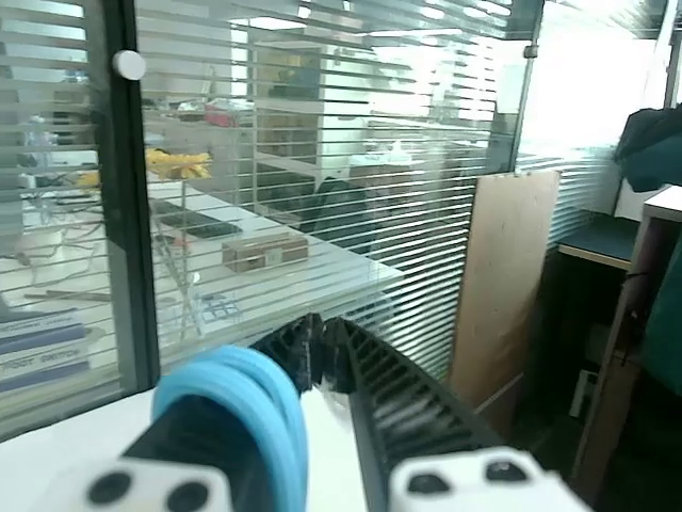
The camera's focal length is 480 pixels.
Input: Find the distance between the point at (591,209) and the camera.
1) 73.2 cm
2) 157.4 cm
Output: 2)
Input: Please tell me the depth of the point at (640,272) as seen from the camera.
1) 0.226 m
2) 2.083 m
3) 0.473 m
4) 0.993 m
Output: 4)
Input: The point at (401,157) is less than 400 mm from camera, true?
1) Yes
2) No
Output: 2)
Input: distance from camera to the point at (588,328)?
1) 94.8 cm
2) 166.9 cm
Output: 2)
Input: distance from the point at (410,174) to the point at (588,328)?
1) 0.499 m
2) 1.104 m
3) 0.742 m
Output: 2)
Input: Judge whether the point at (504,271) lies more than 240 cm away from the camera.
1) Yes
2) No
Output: 2)
